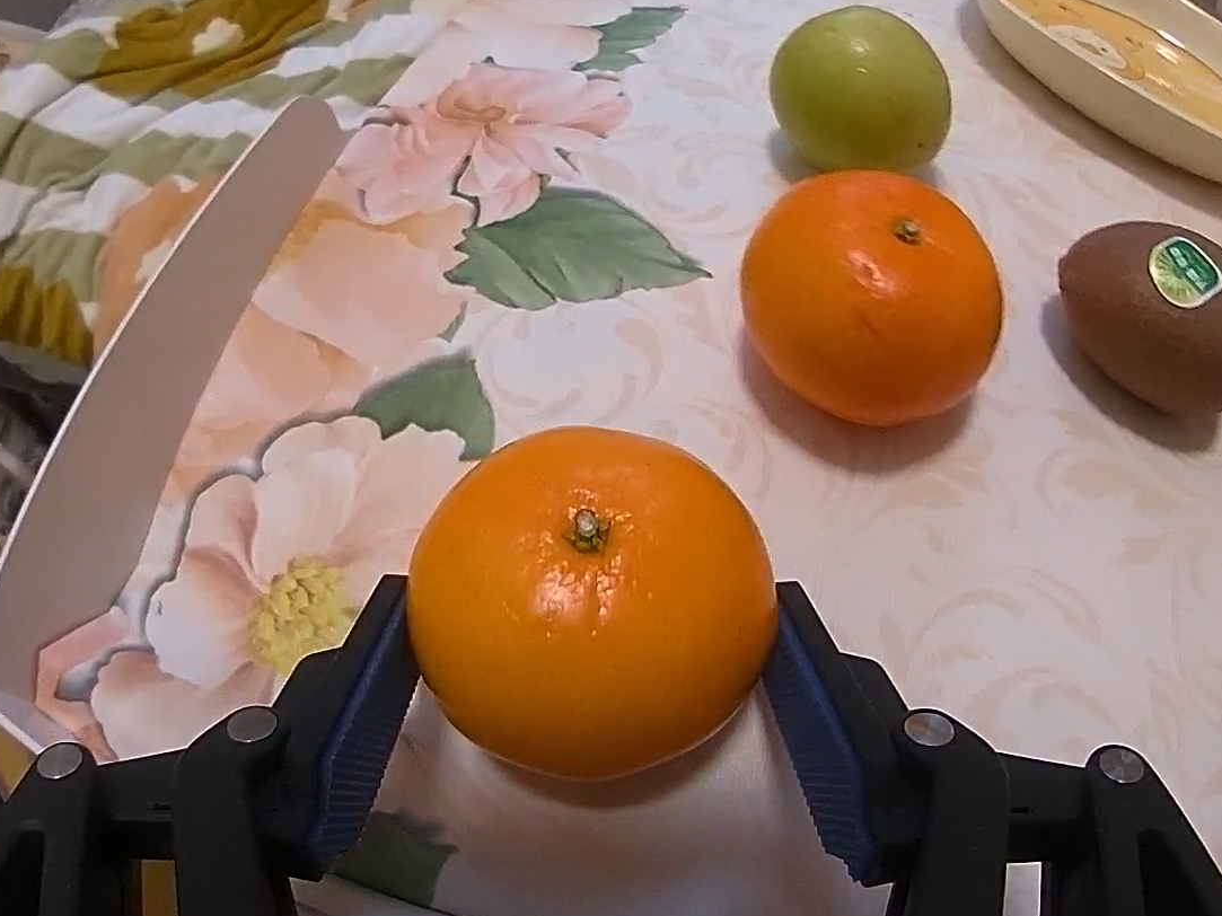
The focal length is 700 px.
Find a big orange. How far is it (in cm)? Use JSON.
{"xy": [588, 581], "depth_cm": 9.0}
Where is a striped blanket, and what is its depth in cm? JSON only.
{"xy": [68, 174], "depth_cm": 58.6}
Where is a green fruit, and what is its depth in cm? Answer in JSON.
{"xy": [858, 87], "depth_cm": 16.3}
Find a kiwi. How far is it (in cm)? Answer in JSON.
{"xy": [1159, 306], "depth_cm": 12.2}
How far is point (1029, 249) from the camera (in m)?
0.177
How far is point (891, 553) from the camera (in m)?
0.135
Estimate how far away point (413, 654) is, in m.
0.101
